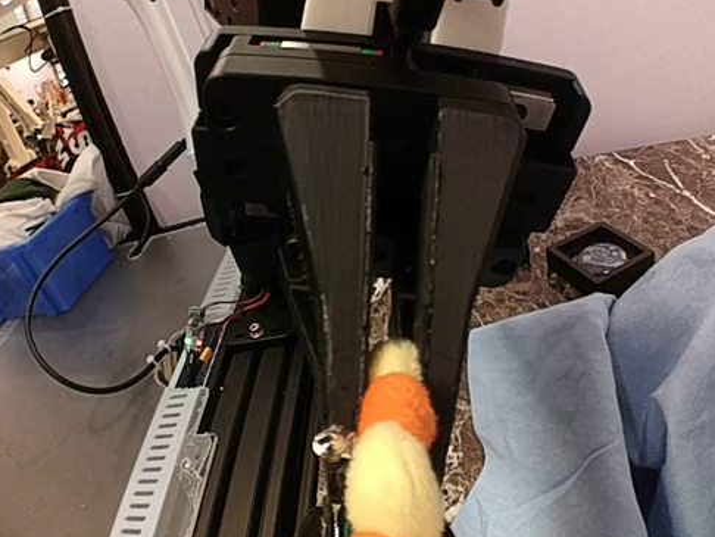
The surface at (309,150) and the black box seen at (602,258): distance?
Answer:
Around 368 millimetres.
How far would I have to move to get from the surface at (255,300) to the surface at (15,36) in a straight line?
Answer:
Around 688 millimetres.
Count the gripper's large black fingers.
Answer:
two
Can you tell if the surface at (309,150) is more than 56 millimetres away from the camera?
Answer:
Yes.
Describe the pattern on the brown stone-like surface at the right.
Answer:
It is brown with irregular pale, marble-like veins running through it.
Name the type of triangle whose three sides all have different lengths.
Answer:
scalene triangle
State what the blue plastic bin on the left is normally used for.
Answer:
storing or carrying things
